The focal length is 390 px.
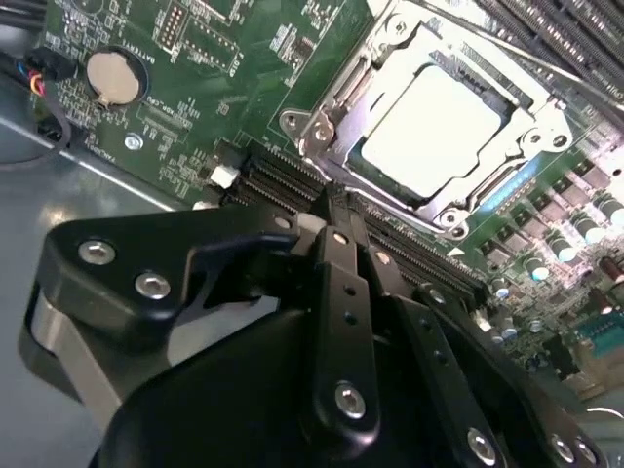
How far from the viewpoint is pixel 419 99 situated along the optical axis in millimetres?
142

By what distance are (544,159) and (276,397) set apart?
0.152 metres

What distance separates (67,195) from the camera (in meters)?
0.153

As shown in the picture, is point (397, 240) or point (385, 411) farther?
point (397, 240)

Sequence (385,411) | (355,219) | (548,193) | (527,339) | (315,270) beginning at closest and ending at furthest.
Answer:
(385,411) → (315,270) → (355,219) → (548,193) → (527,339)

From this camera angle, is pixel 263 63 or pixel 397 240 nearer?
pixel 263 63

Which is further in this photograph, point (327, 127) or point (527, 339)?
point (527, 339)

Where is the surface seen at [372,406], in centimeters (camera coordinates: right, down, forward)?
(1.0, 2.9, 6.4)

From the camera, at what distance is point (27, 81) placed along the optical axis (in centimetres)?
16.5

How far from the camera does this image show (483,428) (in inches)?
2.71

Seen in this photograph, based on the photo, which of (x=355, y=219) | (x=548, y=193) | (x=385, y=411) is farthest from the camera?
(x=548, y=193)

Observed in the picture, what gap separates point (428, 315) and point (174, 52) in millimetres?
130

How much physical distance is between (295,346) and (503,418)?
52 millimetres

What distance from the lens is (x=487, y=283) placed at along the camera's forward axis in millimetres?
202

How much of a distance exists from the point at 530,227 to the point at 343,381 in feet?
0.473

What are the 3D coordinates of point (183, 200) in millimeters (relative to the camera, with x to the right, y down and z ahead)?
(-60, -15, 184)

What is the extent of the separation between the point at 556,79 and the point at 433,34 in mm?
51

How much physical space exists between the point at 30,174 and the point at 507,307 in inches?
9.23

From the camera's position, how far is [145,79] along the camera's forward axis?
15.1cm

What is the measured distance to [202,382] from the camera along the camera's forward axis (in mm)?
62

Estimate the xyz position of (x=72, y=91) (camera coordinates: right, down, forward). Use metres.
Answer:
(-0.097, -0.058, 0.156)

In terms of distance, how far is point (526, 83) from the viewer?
0.467 ft

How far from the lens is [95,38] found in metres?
0.144
